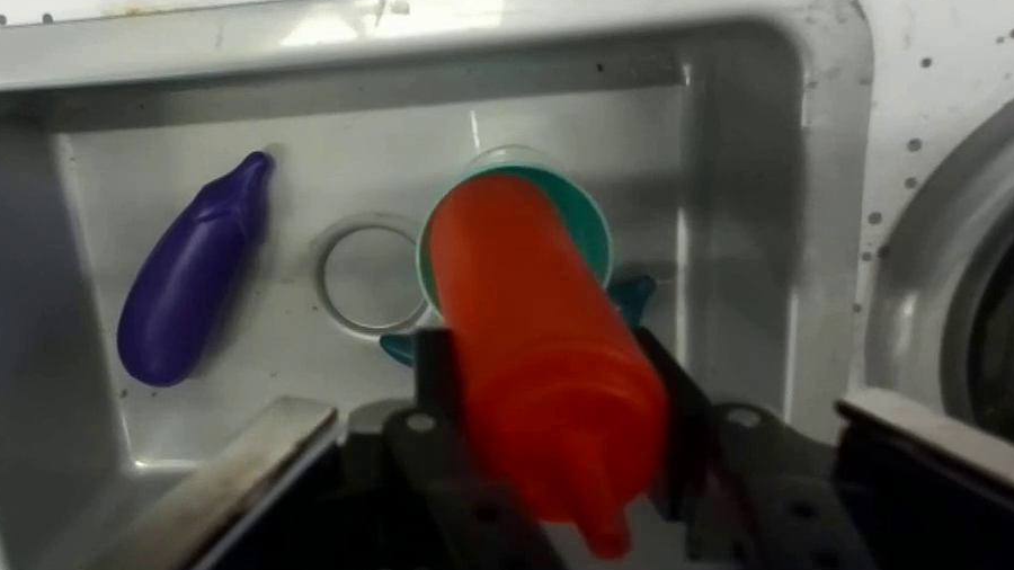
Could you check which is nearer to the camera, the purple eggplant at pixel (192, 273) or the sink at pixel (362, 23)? sink
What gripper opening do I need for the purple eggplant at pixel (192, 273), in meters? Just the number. 0.030
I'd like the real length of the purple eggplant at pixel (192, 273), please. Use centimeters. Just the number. 8.8
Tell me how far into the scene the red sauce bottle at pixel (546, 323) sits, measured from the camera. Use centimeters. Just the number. 14.4
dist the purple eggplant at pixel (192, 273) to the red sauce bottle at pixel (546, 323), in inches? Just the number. 6.4
